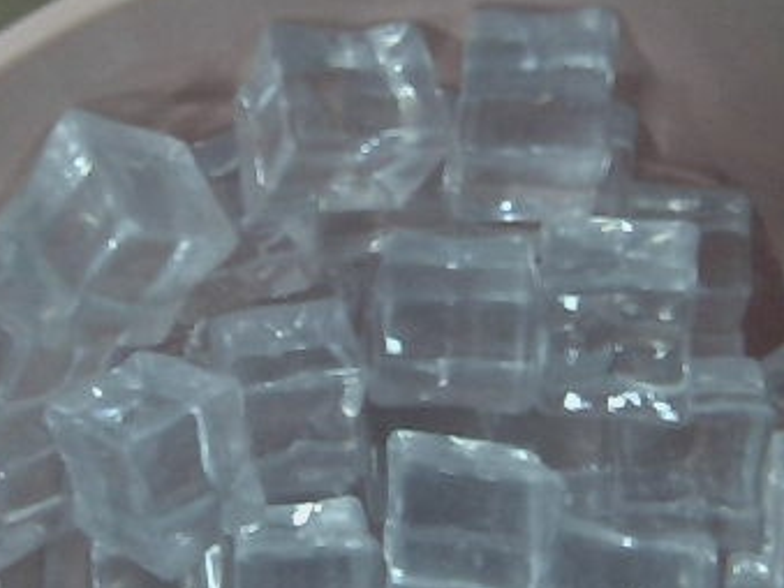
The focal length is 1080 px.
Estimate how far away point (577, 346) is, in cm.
15.5
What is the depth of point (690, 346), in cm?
16.2
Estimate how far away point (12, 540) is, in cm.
15.6
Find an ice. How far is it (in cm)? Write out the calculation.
Position in the image: (149, 436)
Edge pixels: (130, 357), (191, 568)
Size in pixels = sqrt((191 - 130)^2 + (568 - 357)^2) = 220 px
True size ≈ 3.2 cm
Depth = focal length * true size / size in pixels = 1080 * 3.2 / 220 = 15.7 cm
